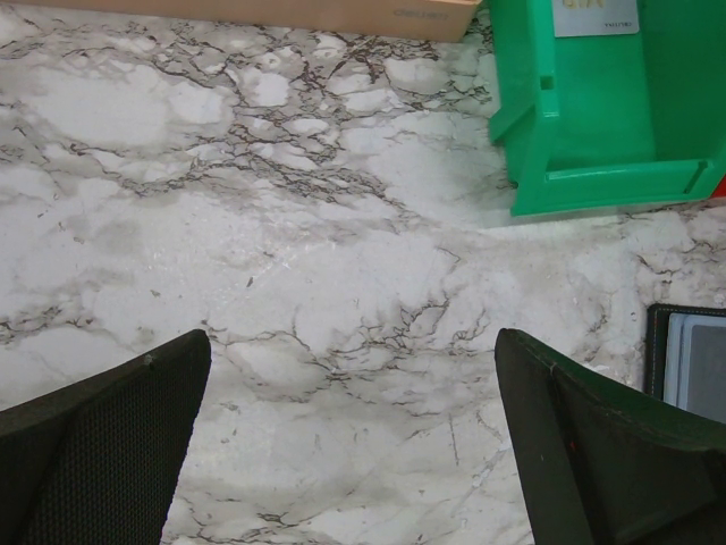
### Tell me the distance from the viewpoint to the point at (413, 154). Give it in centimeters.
30.4 cm

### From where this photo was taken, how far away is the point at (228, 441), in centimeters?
29.2 cm

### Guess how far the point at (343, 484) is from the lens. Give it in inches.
11.6 in

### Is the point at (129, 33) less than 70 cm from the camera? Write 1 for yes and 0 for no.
1

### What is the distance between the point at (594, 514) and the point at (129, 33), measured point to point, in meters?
0.335 m

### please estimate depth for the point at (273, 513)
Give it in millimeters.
292 mm

